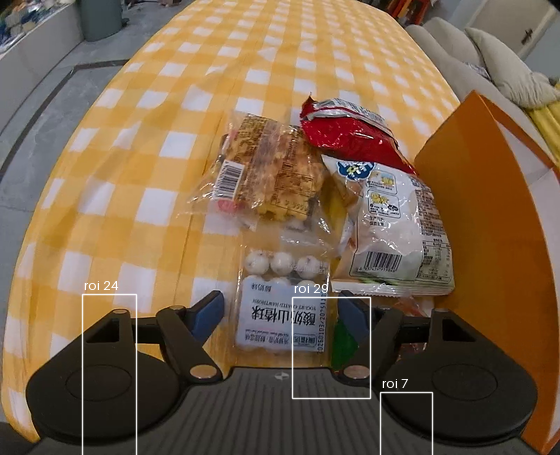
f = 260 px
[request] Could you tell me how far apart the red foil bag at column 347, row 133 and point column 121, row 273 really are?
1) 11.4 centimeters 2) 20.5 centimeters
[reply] 2
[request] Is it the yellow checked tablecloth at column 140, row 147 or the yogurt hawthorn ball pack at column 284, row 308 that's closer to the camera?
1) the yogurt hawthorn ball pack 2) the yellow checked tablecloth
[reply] 1
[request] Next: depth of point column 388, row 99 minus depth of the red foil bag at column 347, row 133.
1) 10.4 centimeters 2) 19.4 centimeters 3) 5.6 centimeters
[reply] 1
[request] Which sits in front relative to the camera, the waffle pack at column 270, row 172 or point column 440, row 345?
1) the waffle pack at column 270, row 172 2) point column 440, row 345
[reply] 2
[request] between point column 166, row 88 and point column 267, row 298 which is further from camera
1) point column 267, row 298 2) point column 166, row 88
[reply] 2
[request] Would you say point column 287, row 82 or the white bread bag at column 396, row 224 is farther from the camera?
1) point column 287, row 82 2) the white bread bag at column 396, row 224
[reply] 1
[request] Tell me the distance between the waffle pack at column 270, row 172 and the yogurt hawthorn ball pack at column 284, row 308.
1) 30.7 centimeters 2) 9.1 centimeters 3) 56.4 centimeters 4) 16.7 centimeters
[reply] 2
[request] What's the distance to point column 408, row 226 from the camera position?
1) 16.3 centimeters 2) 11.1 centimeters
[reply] 1
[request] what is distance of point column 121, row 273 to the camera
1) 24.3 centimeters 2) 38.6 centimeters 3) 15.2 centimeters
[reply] 3
